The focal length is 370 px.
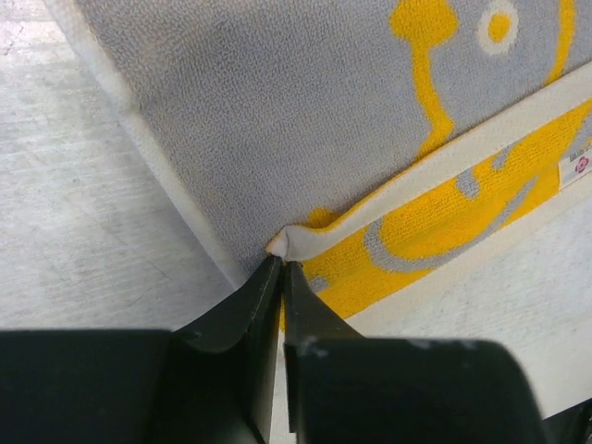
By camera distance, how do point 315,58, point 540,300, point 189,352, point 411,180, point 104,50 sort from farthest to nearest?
1. point 540,300
2. point 411,180
3. point 315,58
4. point 104,50
5. point 189,352

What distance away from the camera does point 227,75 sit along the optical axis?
0.125 m

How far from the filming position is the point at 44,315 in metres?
0.133

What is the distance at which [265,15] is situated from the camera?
120mm

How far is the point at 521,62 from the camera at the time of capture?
6.18 inches

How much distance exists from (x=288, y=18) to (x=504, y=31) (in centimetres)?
9.3

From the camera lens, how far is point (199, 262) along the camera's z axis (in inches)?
5.70

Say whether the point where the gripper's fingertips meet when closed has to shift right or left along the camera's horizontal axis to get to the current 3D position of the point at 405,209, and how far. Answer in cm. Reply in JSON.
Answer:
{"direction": "right", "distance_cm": 5.6}

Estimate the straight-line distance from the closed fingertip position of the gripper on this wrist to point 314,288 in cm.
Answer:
2.8

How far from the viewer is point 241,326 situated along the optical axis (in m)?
0.081

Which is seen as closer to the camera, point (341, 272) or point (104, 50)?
point (104, 50)

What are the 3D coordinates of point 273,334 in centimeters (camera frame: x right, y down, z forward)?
(-0.7, 3.5, 11.8)

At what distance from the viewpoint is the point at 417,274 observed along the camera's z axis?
19.2cm

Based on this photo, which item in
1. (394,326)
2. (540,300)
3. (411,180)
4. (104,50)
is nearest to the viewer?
(104,50)

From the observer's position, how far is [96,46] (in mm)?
108

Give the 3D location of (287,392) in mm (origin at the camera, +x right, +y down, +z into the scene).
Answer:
(-1, 24, 52)

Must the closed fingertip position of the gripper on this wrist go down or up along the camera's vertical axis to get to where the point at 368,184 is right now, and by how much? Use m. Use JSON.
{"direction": "up", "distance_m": 0.035}

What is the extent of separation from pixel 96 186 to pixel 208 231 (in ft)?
0.139

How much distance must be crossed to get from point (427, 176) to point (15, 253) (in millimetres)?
164

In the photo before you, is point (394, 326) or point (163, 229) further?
point (394, 326)

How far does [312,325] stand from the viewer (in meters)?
0.082

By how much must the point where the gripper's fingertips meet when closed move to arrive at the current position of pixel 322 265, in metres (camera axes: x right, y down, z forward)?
(0.018, 0.000, 0.016)

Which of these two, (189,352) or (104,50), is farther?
(104,50)

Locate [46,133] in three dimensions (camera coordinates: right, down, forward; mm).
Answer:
(-77, -29, 112)

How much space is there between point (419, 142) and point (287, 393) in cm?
13.5

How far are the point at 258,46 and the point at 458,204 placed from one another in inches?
4.58

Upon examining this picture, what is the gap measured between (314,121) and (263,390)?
0.097m
